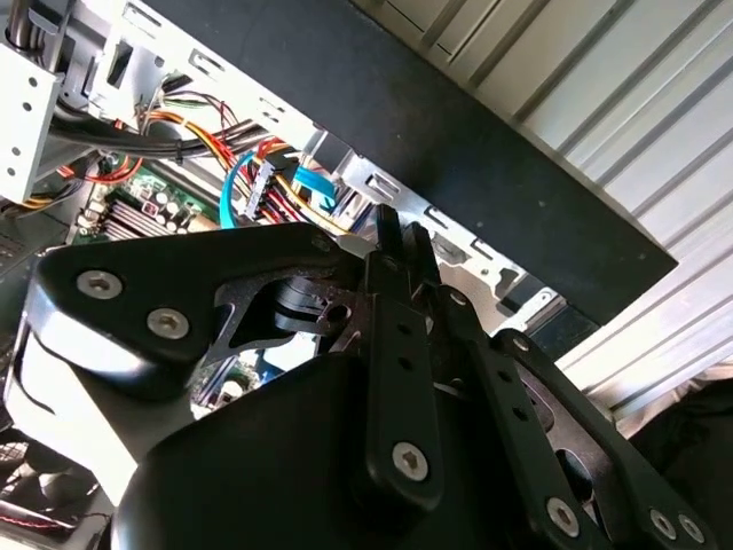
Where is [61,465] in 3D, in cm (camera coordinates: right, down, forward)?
(-24.3, 15.4, 35.8)

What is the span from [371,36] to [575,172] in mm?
88

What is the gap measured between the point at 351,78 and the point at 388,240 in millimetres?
50

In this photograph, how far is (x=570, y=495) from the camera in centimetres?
7.1

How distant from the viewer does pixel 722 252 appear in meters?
0.345

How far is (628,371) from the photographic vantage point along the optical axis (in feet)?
1.365

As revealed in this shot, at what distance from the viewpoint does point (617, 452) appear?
3.74 inches

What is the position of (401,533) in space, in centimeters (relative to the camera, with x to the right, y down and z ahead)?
(0.5, 3.6, 6.2)

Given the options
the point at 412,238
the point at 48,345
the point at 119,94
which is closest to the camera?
the point at 48,345

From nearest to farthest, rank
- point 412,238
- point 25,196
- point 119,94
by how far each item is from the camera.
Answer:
point 412,238
point 25,196
point 119,94

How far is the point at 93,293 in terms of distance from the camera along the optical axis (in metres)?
0.071

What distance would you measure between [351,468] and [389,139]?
0.108m

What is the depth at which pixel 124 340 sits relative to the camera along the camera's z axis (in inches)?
2.63

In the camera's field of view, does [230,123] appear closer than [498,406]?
No

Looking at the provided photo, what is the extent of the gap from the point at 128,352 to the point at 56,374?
0.61 inches

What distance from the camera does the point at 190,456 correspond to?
0.059 meters

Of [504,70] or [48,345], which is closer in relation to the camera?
[48,345]

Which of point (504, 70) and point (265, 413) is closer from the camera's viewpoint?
point (265, 413)

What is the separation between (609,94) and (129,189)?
34.3 centimetres

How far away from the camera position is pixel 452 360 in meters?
0.105

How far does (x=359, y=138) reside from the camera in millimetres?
146

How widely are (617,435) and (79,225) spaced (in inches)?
14.36

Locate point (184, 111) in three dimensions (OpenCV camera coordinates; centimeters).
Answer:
(-11.8, -10.6, 29.6)
